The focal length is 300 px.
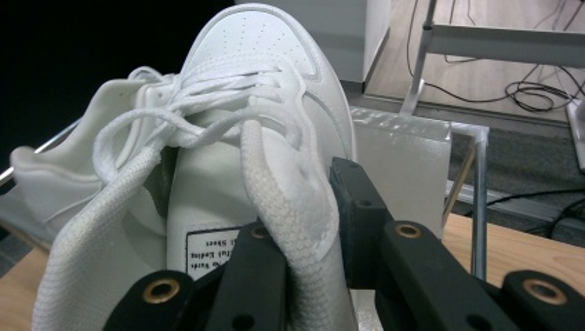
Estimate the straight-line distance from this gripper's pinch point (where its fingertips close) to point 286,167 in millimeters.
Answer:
34

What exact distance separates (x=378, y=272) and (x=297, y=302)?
22 mm

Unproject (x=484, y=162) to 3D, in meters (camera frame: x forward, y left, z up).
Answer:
(0.273, -0.177, 0.003)

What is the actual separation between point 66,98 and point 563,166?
200.2 cm

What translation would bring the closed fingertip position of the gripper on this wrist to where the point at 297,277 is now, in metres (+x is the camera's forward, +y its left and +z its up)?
(-0.045, 0.008, -0.019)

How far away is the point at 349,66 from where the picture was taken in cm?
168.5

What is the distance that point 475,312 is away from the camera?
0.159 ft

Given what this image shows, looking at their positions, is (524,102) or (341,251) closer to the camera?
(341,251)

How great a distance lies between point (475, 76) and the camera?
5.788 ft

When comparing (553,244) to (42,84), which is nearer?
(553,244)

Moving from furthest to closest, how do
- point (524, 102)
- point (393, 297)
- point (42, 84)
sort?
point (524, 102), point (42, 84), point (393, 297)

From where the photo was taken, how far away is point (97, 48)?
1.158 meters

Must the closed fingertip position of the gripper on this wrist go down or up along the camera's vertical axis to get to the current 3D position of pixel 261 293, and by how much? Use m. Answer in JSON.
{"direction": "down", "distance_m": 0.017}

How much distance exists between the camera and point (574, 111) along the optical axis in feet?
4.716

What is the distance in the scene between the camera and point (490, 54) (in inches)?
55.35

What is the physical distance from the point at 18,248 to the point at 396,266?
1710 millimetres

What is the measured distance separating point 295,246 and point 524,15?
8.619ft

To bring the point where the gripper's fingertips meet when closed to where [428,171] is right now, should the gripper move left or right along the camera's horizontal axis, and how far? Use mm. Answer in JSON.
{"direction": "right", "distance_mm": 118}

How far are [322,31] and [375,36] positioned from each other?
0.397 meters

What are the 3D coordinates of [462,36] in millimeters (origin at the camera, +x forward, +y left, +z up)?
(1395, -802, 602)

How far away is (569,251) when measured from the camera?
1.295 feet

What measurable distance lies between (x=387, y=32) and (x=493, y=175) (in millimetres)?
1339

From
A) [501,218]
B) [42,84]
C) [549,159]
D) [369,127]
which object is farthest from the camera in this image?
[549,159]

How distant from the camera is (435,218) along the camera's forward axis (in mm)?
246

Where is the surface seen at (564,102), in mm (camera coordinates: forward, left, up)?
(1526, -1399, 319)

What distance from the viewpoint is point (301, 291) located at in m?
0.067
